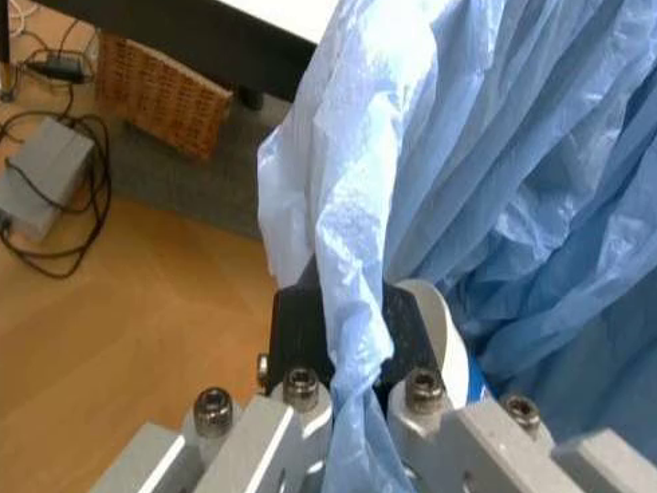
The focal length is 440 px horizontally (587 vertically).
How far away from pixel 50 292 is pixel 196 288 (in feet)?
1.037

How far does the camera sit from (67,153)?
104.7 cm

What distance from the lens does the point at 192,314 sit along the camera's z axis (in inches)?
40.05

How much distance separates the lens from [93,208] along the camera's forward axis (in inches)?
41.21

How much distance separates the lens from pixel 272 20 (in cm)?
25.1

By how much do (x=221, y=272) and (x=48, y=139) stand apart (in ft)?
1.604

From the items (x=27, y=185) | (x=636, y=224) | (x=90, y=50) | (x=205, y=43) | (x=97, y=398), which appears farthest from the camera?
(x=90, y=50)

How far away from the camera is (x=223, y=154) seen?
1.137 m

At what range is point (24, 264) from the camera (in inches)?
35.77

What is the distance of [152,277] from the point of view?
1021mm

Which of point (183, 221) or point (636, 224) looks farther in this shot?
point (183, 221)

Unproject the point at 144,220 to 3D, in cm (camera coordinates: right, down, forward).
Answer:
(-47.3, -5.0, 109.2)

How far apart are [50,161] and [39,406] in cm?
46.2

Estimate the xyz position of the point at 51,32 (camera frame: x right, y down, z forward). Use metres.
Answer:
(-0.830, -0.480, 1.275)

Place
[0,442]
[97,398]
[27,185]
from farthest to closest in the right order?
[27,185]
[97,398]
[0,442]

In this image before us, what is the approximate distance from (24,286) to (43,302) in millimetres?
49

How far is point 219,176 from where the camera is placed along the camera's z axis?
1116 millimetres

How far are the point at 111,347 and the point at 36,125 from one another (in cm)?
54.0

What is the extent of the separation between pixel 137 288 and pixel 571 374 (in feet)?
3.106

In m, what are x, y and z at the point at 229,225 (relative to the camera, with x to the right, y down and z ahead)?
(-0.270, -0.041, 1.180)

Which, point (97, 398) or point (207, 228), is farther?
point (207, 228)

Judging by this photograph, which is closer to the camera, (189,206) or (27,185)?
(27,185)

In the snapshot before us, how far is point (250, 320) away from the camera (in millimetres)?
1071
